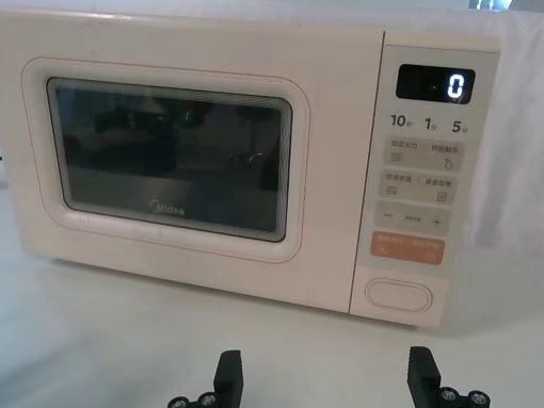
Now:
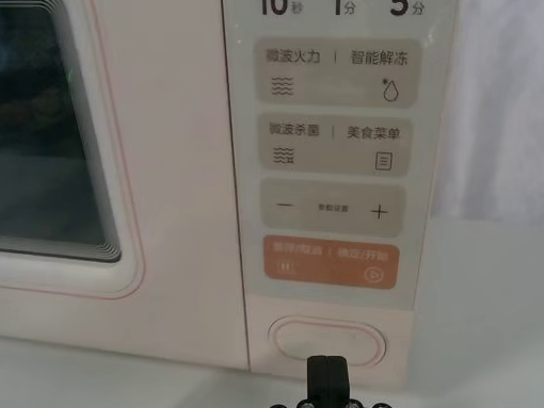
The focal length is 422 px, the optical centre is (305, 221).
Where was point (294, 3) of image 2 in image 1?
[408, 122]
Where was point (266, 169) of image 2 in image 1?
[381, 196]
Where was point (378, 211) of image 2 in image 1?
[436, 221]
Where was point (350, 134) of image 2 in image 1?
[426, 182]
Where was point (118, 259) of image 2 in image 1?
[282, 240]
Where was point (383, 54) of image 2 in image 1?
[446, 147]
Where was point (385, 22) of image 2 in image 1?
[449, 134]
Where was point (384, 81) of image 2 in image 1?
[446, 159]
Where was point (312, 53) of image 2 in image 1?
[413, 144]
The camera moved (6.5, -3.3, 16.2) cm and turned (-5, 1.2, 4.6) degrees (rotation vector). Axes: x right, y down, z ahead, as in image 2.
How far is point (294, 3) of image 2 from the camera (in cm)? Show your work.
Match in image 1: (408, 122)
Lens distortion: small
With the camera's turn undone = (408, 122) rotated by (5, -1.2, -4.6) degrees = (391, 75)
Shift in x = 391 - 294 = 97 px
Pixels from centre = 391 - 305 = 86 px
Depth = (focal length * move right - pixels from centre * move ahead) / shift = (422 * 6.5 - 86 * 16.2) / 97 = (2743 - 1393.2) / 97 = 1349.8 / 97 = 13.9 cm
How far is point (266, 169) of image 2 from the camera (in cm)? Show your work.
Match in image 1: (381, 196)
Lens distortion: small
With the camera's turn undone = (381, 196) rotated by (5, -1.2, -4.6) degrees = (369, 153)
Shift in x = 369 - 266 = 103 px
Pixels from centre = 369 - 305 = 64 px
Depth = (focal length * move right - pixels from centre * move ahead) / shift = (422 * 6.5 - 64 * 16.2) / 103 = (2743 - 1036.8) / 103 = 1706.2 / 103 = 16.6 cm
